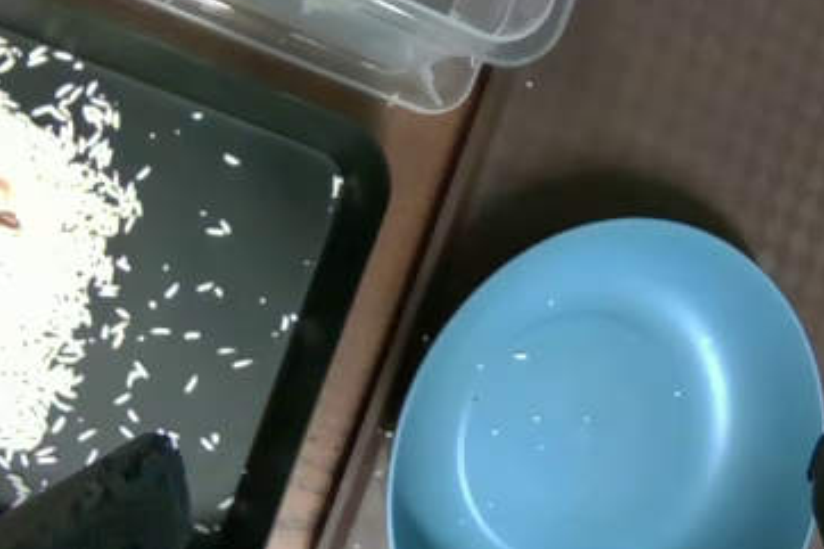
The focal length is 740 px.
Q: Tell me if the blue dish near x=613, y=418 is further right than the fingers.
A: yes
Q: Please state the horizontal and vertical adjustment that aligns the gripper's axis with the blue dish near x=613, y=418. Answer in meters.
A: right 0.055 and down 0.162
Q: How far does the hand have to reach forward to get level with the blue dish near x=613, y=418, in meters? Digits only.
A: 0.192
